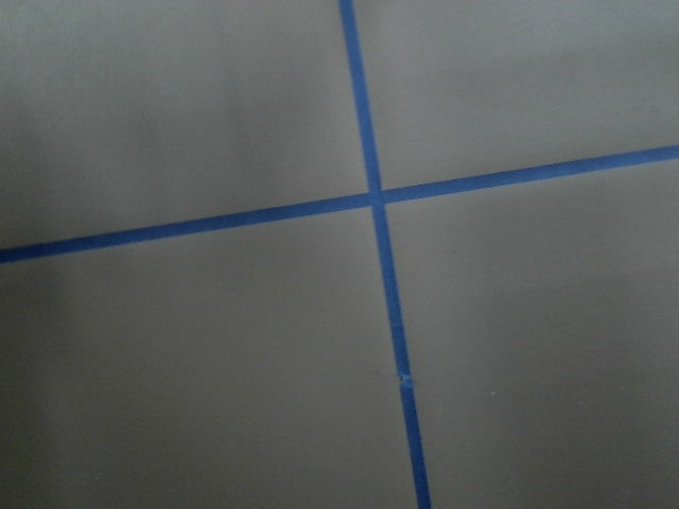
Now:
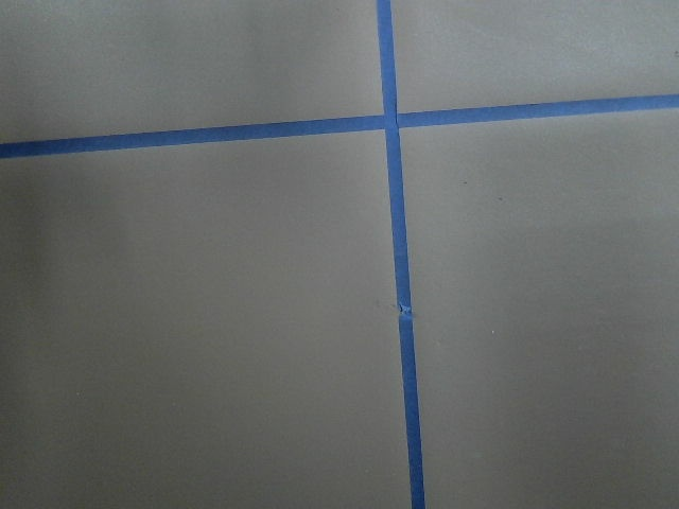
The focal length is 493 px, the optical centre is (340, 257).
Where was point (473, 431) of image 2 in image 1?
[481, 491]
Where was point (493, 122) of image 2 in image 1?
[476, 191]
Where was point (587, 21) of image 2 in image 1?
[560, 86]
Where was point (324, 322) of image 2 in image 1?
[327, 397]
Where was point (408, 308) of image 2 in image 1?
[408, 376]
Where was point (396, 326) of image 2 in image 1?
[397, 394]
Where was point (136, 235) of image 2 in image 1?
[140, 327]
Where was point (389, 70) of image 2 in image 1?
[371, 149]
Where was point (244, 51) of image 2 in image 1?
[230, 143]
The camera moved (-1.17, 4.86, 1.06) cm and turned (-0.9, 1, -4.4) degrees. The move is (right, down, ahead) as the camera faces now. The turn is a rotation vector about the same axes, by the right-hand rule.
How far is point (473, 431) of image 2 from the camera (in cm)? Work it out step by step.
Match in image 1: (481, 491)
Lens distortion: small
Corrected for the turn = (481, 491) rotated by (0.9, -1, 4.4) degrees = (453, 490)
Shift in y = 490 - 431 = 59 px
Pixels from centre = 490 - 257 = 233 px
Depth = (focal length × move down - pixels from centre × move ahead) / shift = (493 × 4.86 - 233 × 1.06) / 59 = (2395.98 - 246.98) / 59 = 2149 / 59 = 36.4 cm
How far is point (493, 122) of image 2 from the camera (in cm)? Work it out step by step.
Match in image 1: (476, 191)
Lens distortion: small
Corrected for the turn = (476, 191) rotated by (0.9, -1, 4.4) degrees = (472, 194)
Shift in y = 194 - 122 = 72 px
Pixels from centre = 194 - 257 = -63 px
Depth = (focal length × move down - pixels from centre × move ahead) / shift = (493 × 4.86 - (-63) × 1.06) / 72 = (2395.98 - (-66.78)) / 72 = 2462.76 / 72 = 34.2 cm
